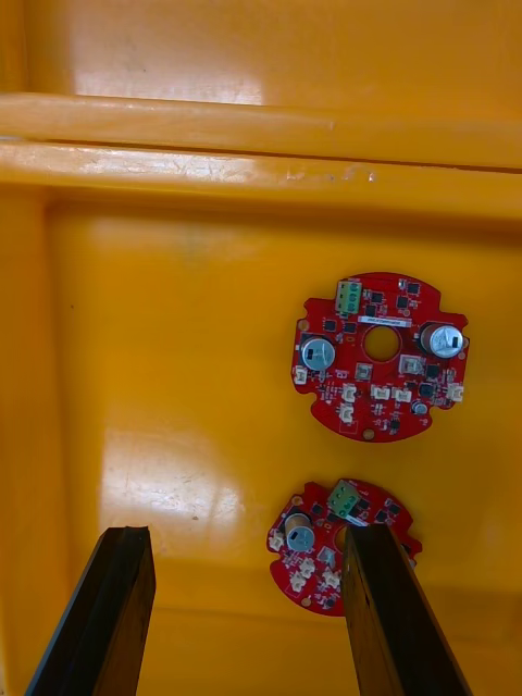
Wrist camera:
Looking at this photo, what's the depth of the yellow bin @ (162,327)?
24.0 centimetres
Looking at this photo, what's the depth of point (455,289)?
22.4 centimetres
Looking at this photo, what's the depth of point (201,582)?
28.6 centimetres
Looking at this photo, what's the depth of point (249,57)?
20.2 centimetres
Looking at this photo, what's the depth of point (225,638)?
28.2 centimetres
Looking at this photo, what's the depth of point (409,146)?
15.0 centimetres
